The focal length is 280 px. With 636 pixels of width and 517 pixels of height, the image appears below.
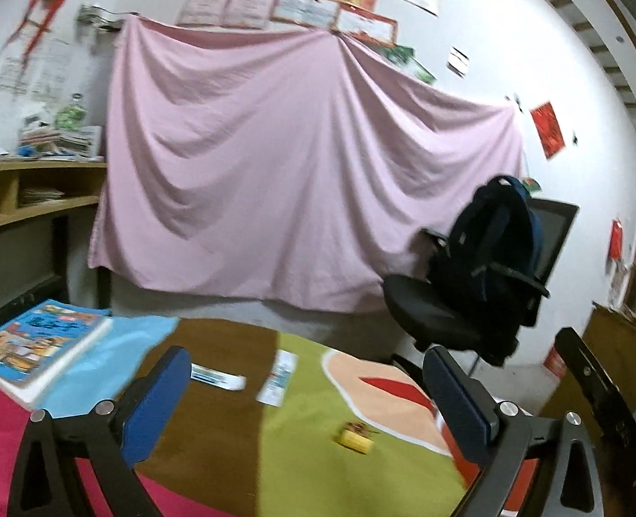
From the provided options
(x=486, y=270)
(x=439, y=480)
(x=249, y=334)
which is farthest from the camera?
(x=486, y=270)

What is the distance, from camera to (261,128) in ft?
3.003

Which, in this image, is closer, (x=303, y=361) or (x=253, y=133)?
(x=303, y=361)

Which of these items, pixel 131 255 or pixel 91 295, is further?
pixel 91 295

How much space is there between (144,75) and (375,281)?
1261 mm

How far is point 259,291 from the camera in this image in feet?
3.586

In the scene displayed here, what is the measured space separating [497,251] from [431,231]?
1.310 feet

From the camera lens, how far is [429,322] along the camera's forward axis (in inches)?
26.07

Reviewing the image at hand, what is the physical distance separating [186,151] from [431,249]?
3.427 ft

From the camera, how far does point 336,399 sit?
0.919ft

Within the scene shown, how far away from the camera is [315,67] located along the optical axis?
2.936ft

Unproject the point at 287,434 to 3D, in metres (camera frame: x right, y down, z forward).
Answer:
(-0.028, 0.166, 0.224)

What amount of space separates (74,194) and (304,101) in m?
0.941

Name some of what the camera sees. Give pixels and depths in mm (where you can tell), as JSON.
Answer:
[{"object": "pink sheet", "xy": [302, 163], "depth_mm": 990}, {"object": "thick blue paperback book", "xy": [34, 349]}, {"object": "small yellow scrap", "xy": [355, 437], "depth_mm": 222}]

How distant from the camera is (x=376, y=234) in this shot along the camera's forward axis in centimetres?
108.3

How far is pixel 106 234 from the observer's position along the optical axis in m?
0.819

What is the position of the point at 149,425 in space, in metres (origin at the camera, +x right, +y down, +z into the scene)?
(-0.052, 0.051, 0.062)

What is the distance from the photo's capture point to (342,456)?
20.5 centimetres
